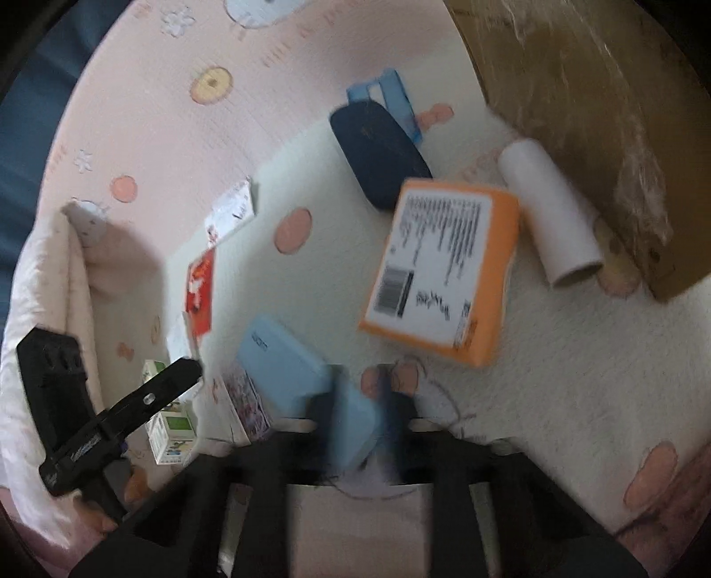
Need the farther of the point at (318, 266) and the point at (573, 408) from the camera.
Comparing how far the point at (318, 266) and the point at (573, 408) are from the camera, the farther is the point at (318, 266).
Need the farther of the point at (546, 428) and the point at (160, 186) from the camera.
Comparing how far the point at (546, 428) and the point at (160, 186) are from the camera, the farther is the point at (160, 186).
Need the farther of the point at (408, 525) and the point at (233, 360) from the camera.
Comparing how far the point at (408, 525) and the point at (233, 360) are from the camera, the farther is the point at (233, 360).
